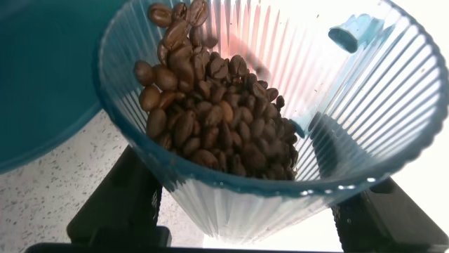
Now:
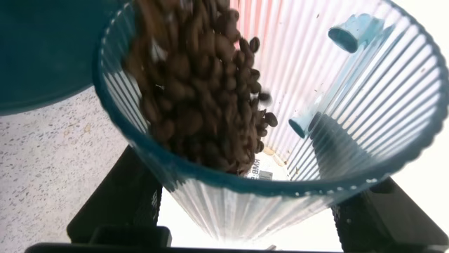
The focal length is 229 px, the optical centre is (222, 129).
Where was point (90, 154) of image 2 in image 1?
hidden
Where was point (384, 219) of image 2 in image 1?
on the gripper
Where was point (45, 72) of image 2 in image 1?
[10, 139]
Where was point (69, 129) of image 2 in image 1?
hidden
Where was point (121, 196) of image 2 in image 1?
on the gripper
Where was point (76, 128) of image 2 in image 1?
hidden
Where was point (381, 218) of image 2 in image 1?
on the gripper
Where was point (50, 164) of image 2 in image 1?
hidden
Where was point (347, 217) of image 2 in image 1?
on the gripper
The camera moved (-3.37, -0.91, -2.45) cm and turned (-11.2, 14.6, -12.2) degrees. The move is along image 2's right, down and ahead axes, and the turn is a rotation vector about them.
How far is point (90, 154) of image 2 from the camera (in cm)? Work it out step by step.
Match in image 1: hidden, so can't triangulate
Estimated depth: about 30.1 cm
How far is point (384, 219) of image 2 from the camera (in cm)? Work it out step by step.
Match in image 1: it moves with the camera, so can't triangulate
Estimated depth: about 7.2 cm
